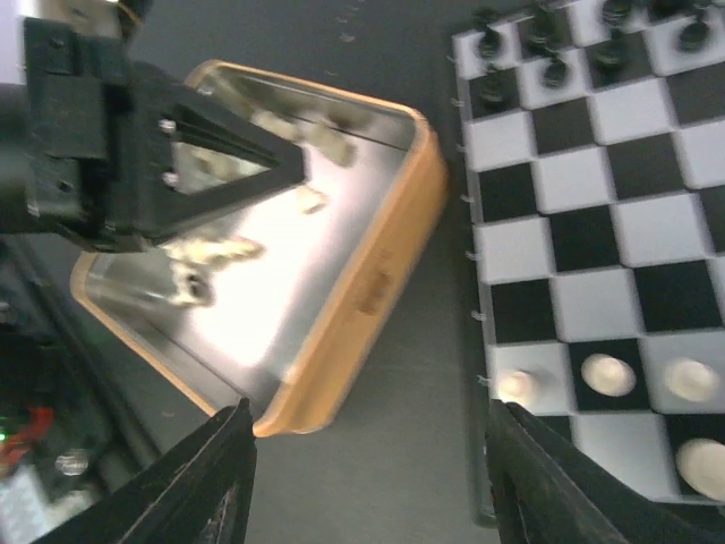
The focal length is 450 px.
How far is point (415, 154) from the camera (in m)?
0.212
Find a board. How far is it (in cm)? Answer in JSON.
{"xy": [593, 180], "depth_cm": 21.8}
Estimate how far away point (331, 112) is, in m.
0.277
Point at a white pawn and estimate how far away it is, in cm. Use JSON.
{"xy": [607, 374], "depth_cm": 18.6}
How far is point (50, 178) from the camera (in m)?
0.140
